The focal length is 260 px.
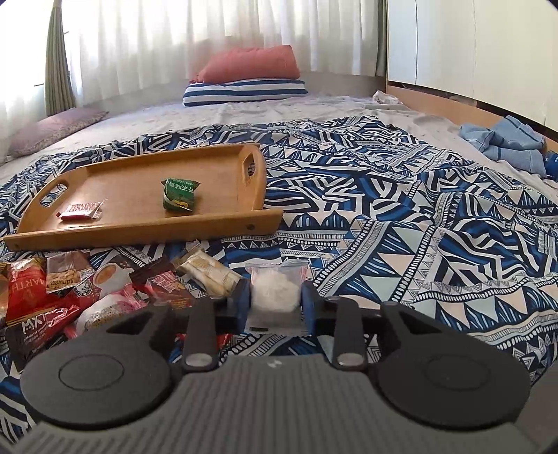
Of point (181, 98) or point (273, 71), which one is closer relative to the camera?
point (273, 71)

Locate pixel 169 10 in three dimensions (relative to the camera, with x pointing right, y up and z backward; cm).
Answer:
(-70.0, 139.0, -117.2)

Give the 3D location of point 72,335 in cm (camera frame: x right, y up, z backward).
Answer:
(-15.0, -8.3, -13.4)

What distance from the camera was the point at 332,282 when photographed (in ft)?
0.64

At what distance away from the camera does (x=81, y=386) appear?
1.45 inches

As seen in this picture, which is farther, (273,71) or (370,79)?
(370,79)

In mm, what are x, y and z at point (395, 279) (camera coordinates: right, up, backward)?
(96, -46, -190)

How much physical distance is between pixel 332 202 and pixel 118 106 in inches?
72.34

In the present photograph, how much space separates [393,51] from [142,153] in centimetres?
155.1

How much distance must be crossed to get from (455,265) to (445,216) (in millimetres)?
109

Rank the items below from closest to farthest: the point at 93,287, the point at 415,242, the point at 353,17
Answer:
the point at 93,287
the point at 415,242
the point at 353,17

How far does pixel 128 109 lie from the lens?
1496 mm

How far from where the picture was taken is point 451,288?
0.17m

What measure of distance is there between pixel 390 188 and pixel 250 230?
0.20m

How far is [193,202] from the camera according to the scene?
0.29 metres

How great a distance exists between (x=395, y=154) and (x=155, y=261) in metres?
0.48

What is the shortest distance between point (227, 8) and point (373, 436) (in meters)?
1.90

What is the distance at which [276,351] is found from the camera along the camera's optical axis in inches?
5.34

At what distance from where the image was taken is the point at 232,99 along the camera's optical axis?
1.22 metres

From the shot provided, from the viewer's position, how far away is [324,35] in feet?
4.56

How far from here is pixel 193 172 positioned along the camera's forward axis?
0.40 meters

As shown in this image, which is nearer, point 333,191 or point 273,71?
point 333,191

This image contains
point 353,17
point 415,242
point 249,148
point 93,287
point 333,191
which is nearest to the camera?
point 93,287
